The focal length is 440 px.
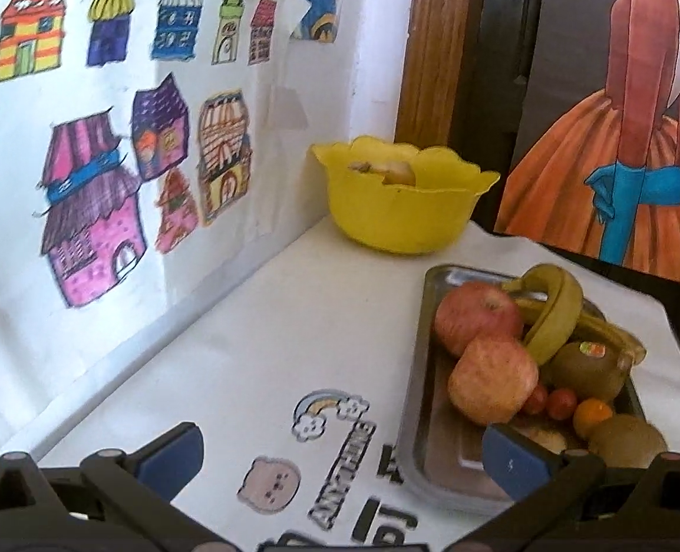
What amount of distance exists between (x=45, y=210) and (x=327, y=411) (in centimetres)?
22.4

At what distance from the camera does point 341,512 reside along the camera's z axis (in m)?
0.224

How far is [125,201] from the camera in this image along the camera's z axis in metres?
0.257

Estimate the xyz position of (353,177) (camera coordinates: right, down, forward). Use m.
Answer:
(0.014, -0.102, 0.443)

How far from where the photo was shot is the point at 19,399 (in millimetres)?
188

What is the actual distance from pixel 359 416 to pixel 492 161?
2.184 ft

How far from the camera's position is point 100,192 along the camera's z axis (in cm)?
23.7

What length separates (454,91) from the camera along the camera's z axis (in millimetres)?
563

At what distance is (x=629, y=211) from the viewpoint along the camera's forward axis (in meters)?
0.768

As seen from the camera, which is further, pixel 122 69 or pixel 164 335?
pixel 164 335

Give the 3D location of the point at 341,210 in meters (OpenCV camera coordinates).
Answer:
(0.002, -0.075, 0.498)

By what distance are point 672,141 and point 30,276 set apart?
101.3 cm

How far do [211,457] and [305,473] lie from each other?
0.060 meters

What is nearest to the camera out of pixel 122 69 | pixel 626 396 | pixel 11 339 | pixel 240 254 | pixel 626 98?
pixel 11 339

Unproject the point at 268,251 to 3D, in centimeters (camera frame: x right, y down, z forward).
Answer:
(-7.9, -2.8, 48.4)

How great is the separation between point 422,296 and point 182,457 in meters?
0.360

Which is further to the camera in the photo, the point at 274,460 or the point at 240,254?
the point at 240,254

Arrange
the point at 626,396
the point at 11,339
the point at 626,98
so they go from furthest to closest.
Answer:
the point at 626,98
the point at 626,396
the point at 11,339

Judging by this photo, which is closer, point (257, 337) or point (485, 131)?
point (257, 337)

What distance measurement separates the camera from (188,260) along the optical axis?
33.4 centimetres

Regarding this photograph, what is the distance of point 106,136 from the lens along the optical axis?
0.229m

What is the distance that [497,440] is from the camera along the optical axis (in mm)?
118

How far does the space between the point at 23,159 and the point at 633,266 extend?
1.038 meters
